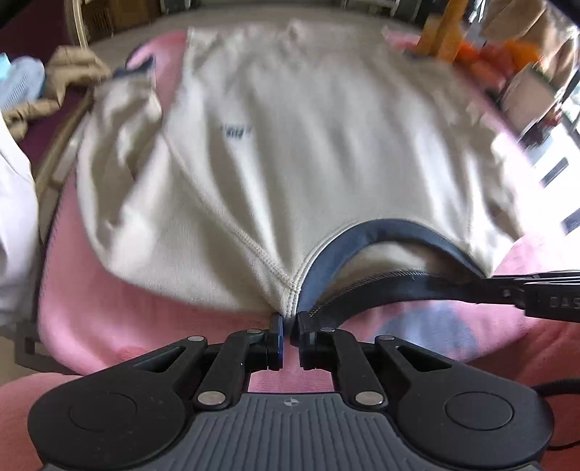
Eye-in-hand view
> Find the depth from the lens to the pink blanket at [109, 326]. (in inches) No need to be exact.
roughly 6 inches
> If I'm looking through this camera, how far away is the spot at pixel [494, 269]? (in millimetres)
roughly 197 millimetres
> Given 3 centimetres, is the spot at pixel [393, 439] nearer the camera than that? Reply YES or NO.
NO
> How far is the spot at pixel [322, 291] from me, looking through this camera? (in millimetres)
roughly 171 millimetres
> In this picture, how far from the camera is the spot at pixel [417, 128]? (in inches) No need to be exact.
roughly 10 inches
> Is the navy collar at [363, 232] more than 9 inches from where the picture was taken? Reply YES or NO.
NO
